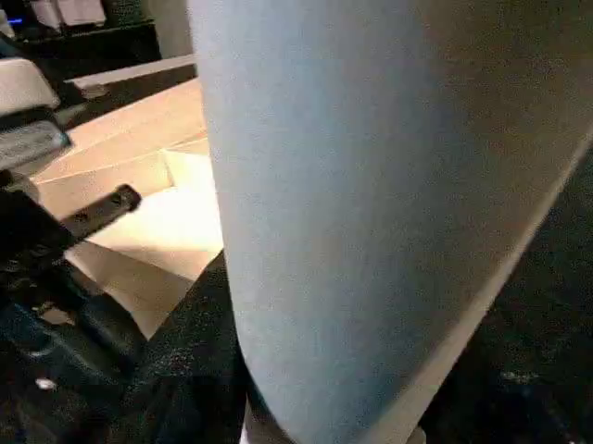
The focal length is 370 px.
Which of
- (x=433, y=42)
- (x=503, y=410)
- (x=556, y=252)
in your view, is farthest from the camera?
(x=556, y=252)

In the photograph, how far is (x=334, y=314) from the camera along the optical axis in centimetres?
5.6

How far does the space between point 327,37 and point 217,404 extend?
0.06 metres

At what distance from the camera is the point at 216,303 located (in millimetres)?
85

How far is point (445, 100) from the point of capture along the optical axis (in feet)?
0.12

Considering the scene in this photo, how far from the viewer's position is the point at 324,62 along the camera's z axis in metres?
0.04

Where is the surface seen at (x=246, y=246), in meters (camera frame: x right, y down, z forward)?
(-0.008, 0.003, 0.057)

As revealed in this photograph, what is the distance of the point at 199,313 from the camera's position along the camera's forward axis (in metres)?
0.08

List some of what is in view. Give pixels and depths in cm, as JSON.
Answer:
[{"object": "leg", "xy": [371, 185], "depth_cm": 4.4}]

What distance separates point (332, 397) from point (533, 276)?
0.743ft

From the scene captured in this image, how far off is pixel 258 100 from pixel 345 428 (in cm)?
6.5

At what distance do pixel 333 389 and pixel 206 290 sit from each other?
38 mm

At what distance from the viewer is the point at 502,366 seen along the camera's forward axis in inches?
2.78

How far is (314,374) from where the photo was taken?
65 mm

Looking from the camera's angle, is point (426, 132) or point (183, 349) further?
point (183, 349)

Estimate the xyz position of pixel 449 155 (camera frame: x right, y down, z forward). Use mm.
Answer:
(17, -8, 41)

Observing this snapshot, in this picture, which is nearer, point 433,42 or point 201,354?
point 433,42

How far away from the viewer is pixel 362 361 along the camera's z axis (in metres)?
0.06
